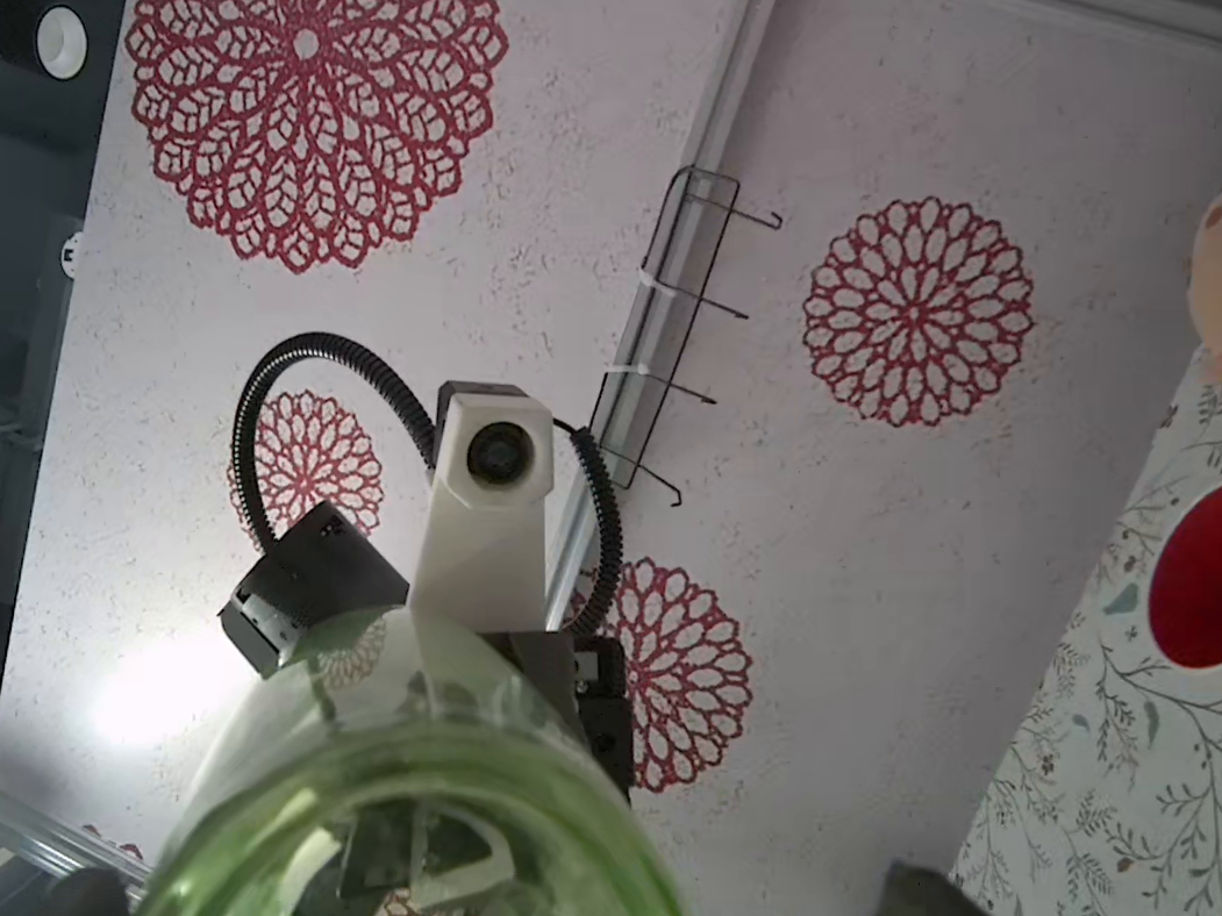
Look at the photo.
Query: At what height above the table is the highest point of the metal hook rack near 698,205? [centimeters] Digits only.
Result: 36.8
